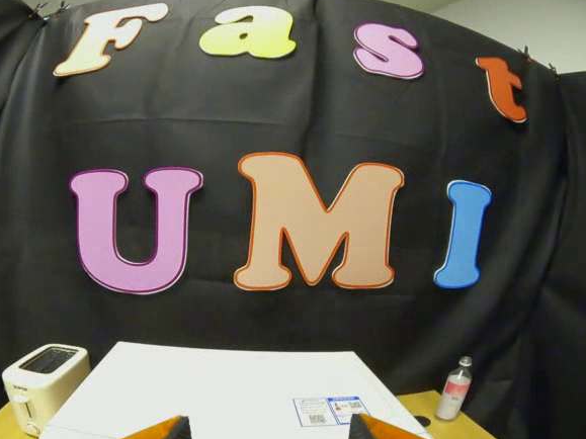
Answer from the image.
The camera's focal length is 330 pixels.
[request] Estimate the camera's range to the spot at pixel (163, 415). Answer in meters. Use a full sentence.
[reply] From where the picture was taken, the spot at pixel (163, 415) is about 0.242 meters away.
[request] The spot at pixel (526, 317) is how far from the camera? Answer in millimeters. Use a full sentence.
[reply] Seen from the camera, the spot at pixel (526, 317) lies at a depth of 722 millimeters.
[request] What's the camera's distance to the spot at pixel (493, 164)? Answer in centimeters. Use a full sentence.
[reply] The camera is separated from the spot at pixel (493, 164) by 74.8 centimeters.
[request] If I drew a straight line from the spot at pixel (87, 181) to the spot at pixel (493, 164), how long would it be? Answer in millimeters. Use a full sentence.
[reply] The direct distance between the spot at pixel (87, 181) and the spot at pixel (493, 164) works out to 1002 millimeters.
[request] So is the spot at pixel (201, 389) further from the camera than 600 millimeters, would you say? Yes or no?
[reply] no
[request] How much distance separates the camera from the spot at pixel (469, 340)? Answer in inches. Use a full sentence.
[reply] From where the picture was taken, the spot at pixel (469, 340) is about 26.4 inches away.
